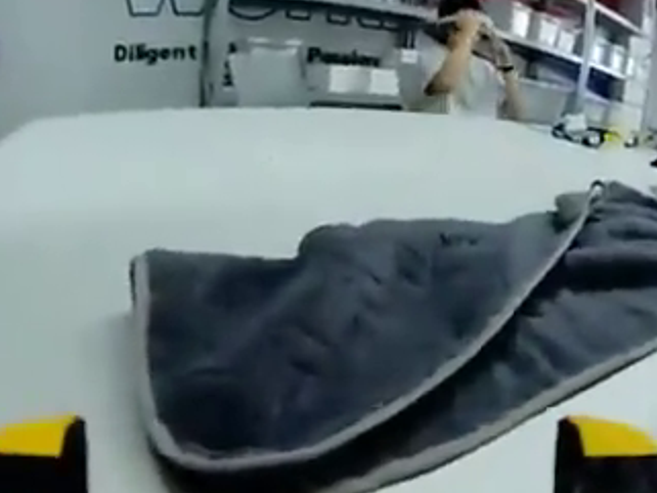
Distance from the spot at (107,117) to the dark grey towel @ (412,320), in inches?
38.7 in
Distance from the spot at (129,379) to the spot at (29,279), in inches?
5.4 in
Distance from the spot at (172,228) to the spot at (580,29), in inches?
159.0 in
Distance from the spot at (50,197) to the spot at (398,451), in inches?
17.1 in
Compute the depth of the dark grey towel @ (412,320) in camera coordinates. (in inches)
8.2 in
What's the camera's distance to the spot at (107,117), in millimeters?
921 mm
